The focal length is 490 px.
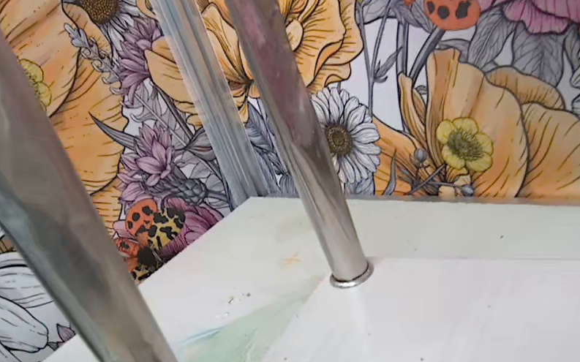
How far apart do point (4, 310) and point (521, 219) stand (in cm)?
56.3

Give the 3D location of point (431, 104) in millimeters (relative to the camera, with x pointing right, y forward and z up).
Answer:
(148, 534, 69)

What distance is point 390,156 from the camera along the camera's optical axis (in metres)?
0.602

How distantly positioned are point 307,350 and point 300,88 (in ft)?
0.477

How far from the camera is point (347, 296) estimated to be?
0.316 meters

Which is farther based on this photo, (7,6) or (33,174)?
(7,6)

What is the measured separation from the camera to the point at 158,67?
70.3cm

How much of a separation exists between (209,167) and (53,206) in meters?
0.586

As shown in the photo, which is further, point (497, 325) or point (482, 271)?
point (482, 271)

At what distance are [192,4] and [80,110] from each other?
204mm

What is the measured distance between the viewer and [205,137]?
755 millimetres

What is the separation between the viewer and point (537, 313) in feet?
0.795

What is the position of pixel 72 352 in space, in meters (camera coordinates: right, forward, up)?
(-0.243, 0.526, -0.180)

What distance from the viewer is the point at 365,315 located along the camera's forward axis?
0.291 metres

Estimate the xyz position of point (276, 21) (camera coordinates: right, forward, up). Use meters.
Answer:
(-0.007, 0.289, 0.079)

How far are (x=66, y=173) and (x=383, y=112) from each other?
0.450 m

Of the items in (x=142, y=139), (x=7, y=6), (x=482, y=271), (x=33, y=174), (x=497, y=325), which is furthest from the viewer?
(x=142, y=139)

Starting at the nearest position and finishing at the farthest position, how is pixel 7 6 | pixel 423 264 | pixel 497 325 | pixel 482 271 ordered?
pixel 497 325, pixel 482 271, pixel 423 264, pixel 7 6

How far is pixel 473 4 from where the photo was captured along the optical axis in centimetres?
46.5

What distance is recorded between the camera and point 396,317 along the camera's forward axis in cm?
28.1

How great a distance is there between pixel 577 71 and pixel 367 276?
258 mm

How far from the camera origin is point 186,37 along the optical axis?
71.6cm

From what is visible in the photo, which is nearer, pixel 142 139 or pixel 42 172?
pixel 42 172
